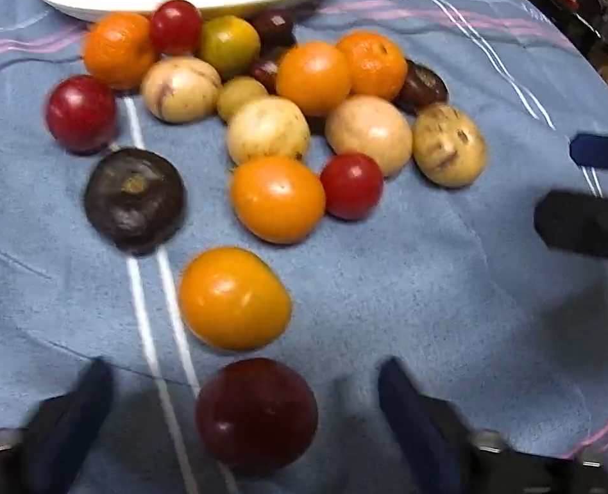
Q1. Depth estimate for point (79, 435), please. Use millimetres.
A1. 74 millimetres

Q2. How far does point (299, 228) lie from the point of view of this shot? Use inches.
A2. 6.2 inches

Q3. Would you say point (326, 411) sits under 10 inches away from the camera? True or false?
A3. true

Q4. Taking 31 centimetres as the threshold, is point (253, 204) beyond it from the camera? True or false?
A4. false

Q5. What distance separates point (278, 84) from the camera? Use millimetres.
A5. 184 millimetres

